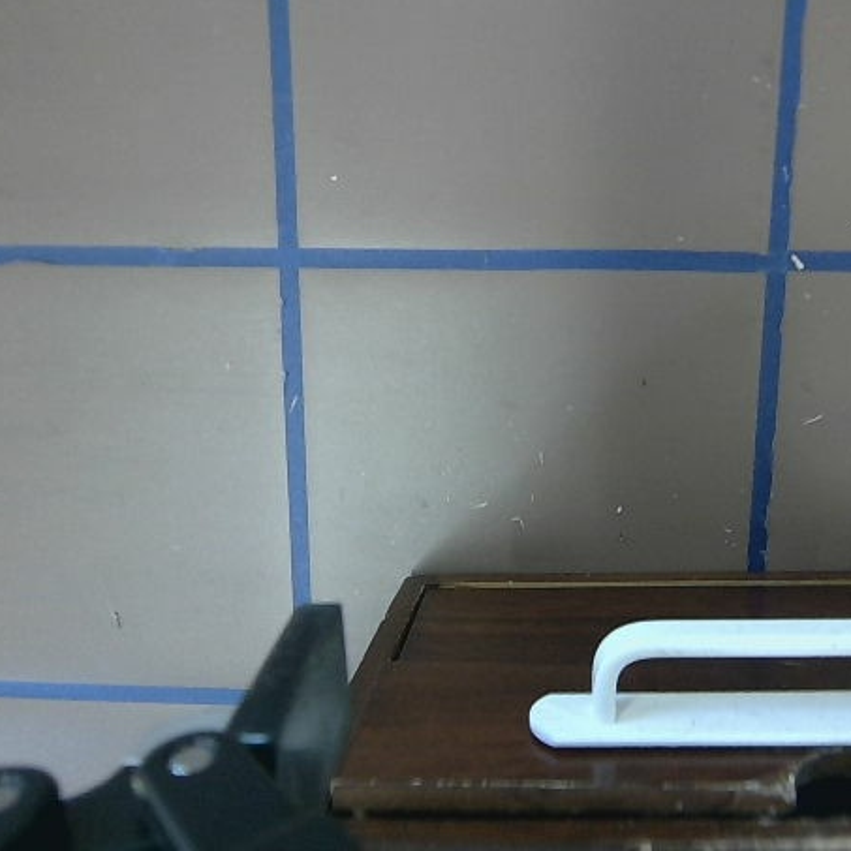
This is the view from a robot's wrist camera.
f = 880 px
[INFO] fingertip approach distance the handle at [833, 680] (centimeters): 16
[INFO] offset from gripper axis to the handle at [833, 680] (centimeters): 9 to the right and 10 down
